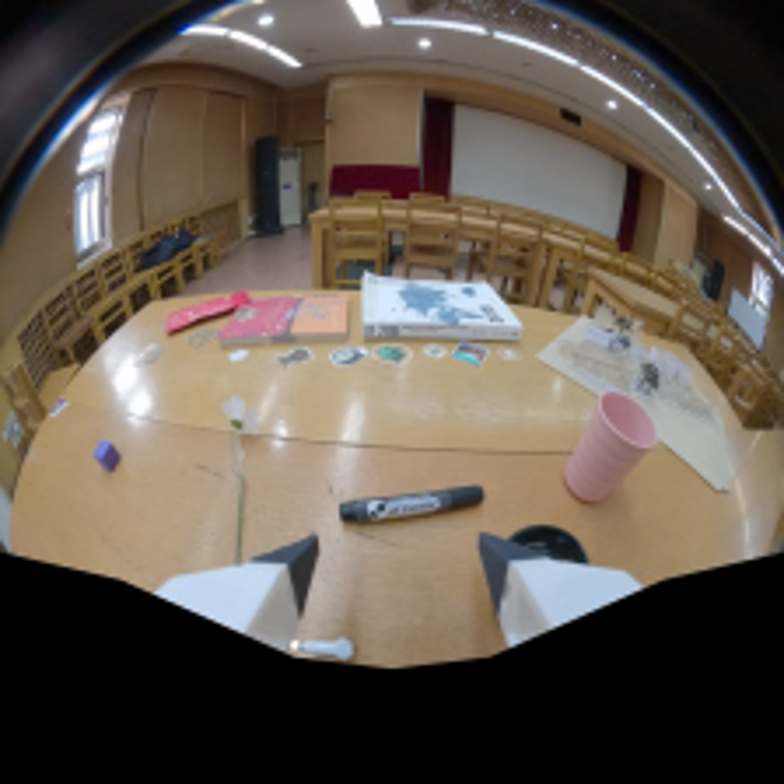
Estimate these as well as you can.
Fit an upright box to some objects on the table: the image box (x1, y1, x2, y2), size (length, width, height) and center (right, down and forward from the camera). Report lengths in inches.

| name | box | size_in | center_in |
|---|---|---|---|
| black marker pen | [340, 486, 483, 522] | [5.1, 0.7, 0.9] | [0.8, 4.1, 10.3] |

